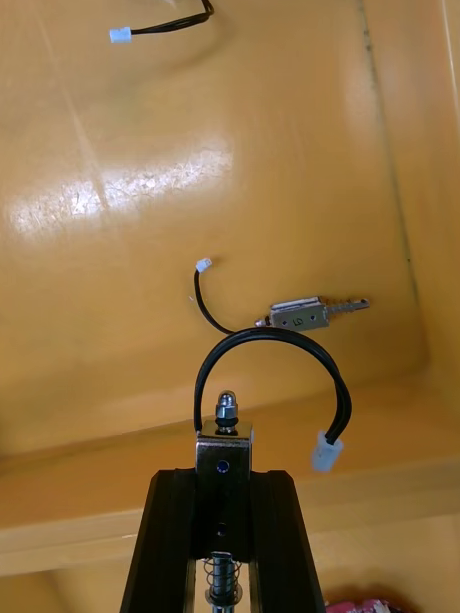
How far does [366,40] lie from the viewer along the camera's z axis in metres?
0.18

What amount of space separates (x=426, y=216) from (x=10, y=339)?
0.25 meters

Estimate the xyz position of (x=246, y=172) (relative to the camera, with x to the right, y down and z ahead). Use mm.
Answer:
(9, -71, 207)

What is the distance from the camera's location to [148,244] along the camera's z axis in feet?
0.73

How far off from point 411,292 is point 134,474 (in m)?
0.19

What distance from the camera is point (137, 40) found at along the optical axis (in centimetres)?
19.3

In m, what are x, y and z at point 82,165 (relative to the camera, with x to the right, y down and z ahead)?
(-0.082, -0.078, 0.214)

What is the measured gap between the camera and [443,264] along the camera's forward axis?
0.17m

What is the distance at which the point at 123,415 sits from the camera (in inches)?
10.14

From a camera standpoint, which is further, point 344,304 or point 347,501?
point 344,304

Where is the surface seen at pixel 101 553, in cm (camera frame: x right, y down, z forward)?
(-6.8, 13.2, 20.9)

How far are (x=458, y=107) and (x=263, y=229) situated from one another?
0.346 feet

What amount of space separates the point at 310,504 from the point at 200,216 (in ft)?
0.51

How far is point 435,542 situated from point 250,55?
0.32m

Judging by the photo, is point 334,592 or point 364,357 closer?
point 364,357

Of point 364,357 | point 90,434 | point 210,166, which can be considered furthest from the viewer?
point 90,434

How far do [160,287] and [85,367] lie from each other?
0.07 metres

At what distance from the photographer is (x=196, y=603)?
0.29m

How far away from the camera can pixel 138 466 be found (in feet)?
0.76

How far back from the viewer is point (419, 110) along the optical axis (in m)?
0.16

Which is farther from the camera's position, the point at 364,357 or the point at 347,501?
the point at 364,357

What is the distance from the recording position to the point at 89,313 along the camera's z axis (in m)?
0.24

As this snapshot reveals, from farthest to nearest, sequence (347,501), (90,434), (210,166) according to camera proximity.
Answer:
(90,434), (210,166), (347,501)
